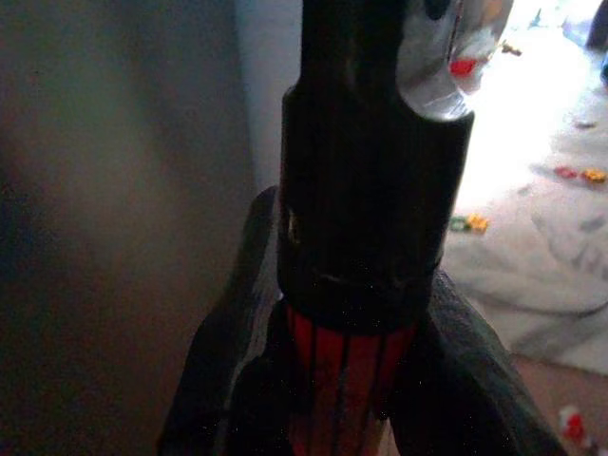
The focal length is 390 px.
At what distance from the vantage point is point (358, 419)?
7.0cm

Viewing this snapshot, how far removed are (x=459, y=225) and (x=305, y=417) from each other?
141.7cm

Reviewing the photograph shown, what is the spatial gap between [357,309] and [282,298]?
0.043 feet

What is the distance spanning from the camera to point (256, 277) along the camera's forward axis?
0.216 ft

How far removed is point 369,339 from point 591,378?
45.00 inches

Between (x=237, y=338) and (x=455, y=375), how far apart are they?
0.033m

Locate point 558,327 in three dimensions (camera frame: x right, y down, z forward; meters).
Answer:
(0.670, 0.273, 1.030)

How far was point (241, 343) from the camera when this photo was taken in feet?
0.189

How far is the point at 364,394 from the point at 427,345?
0.57 inches

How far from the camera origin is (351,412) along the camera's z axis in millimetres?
69

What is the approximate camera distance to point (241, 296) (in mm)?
63

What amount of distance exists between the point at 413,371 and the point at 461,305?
1.4 cm

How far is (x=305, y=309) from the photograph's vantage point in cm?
6.0

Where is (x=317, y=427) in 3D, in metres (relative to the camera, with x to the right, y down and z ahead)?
(0.002, 0.038, 0.072)

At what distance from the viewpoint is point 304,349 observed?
0.209ft

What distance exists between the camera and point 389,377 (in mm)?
66

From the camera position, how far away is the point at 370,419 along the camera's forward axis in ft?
0.231

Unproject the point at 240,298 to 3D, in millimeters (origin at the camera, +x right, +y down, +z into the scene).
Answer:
(-11, 12, 63)
